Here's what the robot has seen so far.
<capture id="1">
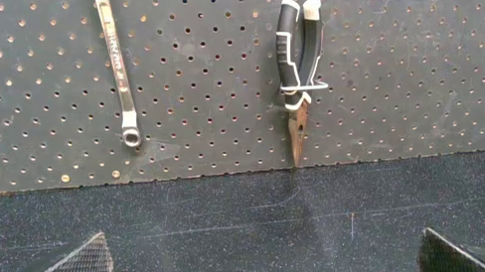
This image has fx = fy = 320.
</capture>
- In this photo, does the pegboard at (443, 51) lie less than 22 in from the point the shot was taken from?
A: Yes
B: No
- A
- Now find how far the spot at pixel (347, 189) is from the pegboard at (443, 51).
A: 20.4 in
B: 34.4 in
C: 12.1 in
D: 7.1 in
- D
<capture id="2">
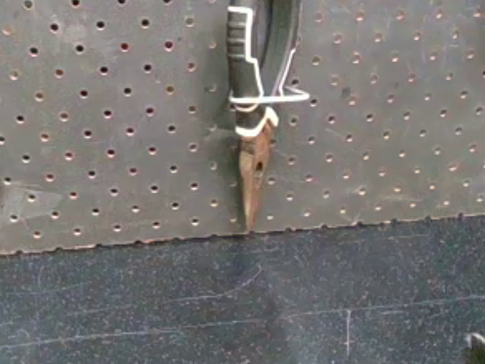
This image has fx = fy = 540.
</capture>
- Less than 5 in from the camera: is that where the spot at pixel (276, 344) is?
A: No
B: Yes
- A
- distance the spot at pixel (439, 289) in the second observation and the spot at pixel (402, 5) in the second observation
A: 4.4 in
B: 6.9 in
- B
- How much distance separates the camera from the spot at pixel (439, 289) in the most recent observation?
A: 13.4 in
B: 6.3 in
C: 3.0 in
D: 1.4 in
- A
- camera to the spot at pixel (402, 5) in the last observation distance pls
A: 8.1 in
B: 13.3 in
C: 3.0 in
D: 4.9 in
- B
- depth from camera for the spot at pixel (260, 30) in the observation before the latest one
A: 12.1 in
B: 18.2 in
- A
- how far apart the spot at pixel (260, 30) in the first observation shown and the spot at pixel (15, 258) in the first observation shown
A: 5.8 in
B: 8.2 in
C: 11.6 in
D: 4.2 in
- C
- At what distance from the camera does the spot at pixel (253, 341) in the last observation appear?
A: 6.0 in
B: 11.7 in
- B
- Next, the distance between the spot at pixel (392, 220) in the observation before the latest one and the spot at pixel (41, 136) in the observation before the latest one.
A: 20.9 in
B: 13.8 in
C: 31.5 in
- B
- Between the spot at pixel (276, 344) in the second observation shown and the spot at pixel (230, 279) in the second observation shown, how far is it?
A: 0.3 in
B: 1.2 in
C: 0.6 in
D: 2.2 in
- D
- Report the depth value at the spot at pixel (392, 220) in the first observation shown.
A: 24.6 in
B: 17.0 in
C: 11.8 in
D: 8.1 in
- C
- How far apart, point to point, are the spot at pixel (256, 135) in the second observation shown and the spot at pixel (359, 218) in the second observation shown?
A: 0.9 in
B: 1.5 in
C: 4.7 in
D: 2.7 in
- C
